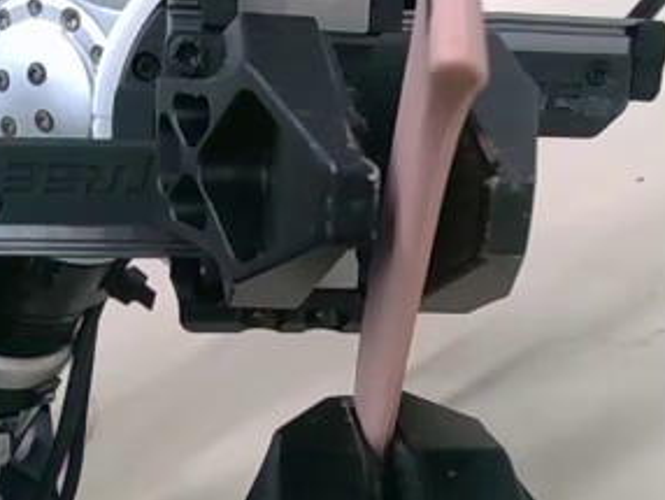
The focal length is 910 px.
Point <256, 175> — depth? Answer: 10.7 centimeters
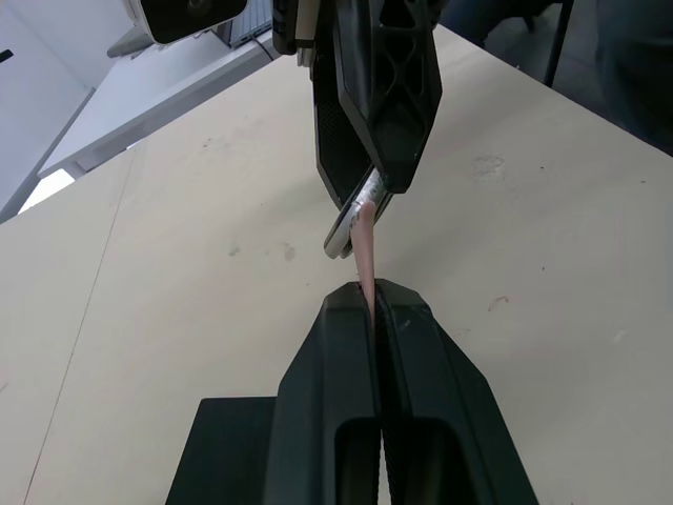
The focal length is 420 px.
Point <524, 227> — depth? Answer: 21.8 centimeters
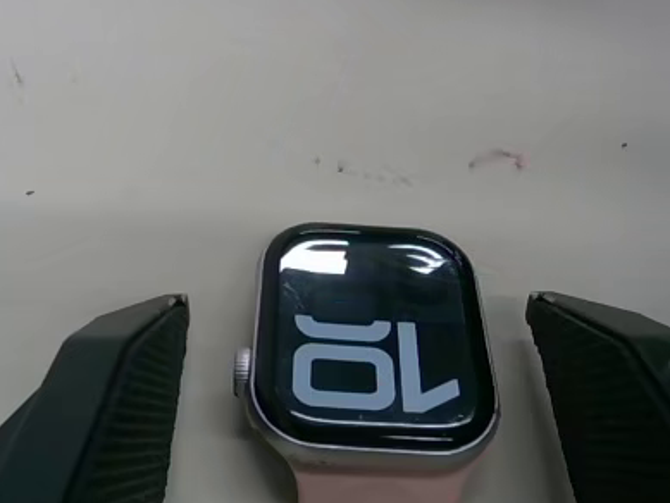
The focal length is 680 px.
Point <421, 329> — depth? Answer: 10.3 centimeters
